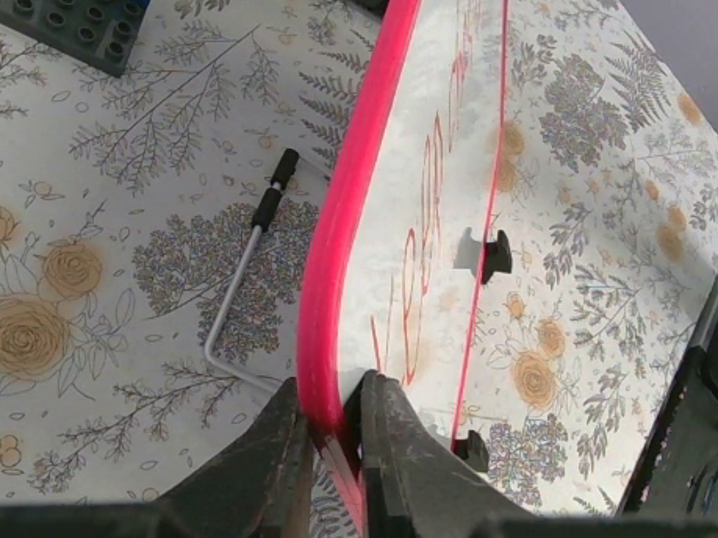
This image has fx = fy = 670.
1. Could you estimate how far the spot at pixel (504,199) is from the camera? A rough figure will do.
Estimated at 53 centimetres.
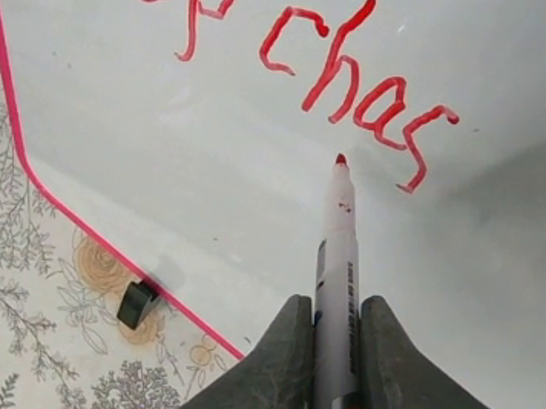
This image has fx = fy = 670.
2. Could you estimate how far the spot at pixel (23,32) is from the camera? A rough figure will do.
Estimated at 29 centimetres.
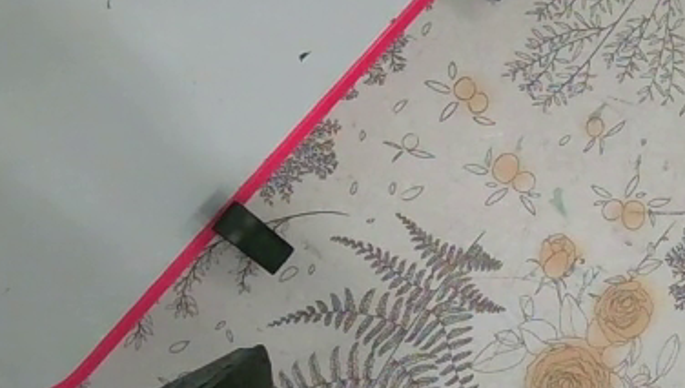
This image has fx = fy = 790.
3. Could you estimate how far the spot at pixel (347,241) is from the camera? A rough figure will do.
Estimated at 33 centimetres.
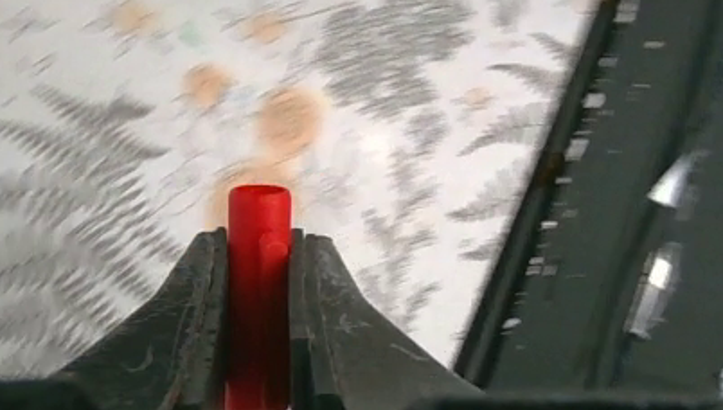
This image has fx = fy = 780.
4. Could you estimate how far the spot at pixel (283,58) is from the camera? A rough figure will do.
Estimated at 34 centimetres.
